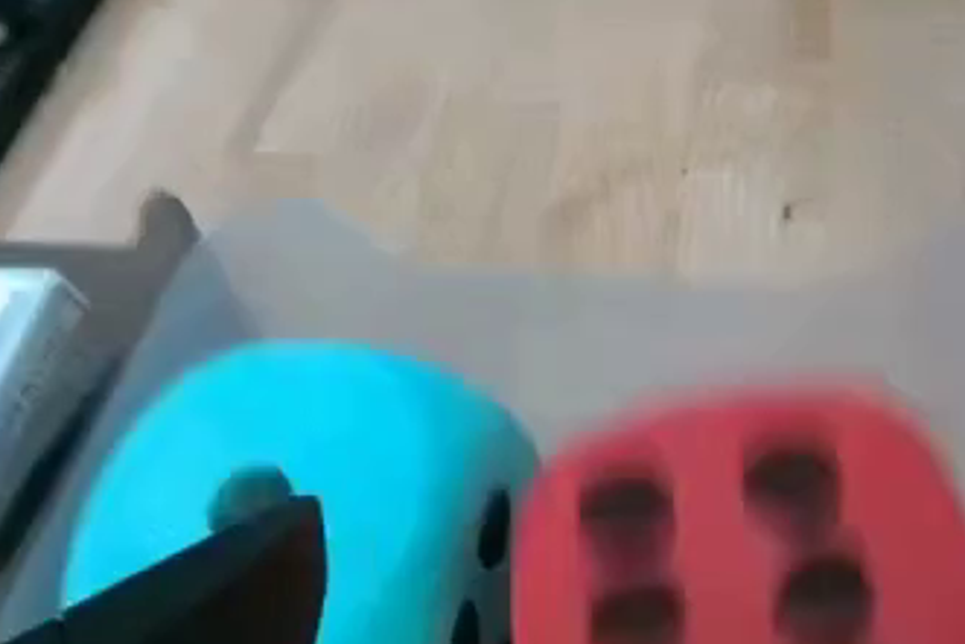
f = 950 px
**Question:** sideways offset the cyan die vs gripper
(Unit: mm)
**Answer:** Looks like 45 millimeters left.

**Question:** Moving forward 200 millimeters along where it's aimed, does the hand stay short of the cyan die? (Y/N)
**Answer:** N

